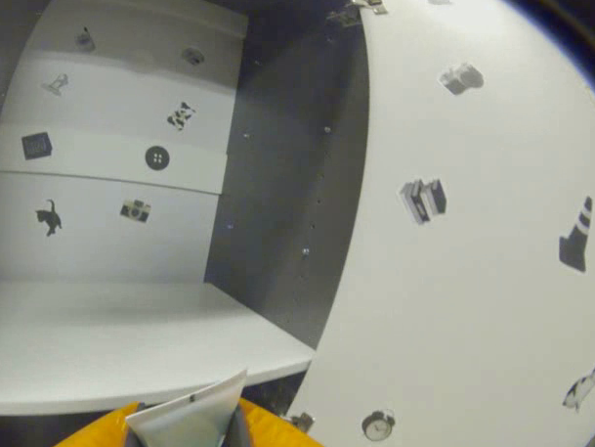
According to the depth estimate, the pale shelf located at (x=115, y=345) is 0.210 m from the camera.
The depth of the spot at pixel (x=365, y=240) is 0.299 m.
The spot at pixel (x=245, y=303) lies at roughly 0.431 m from the camera.
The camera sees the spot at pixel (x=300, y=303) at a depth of 0.356 m.
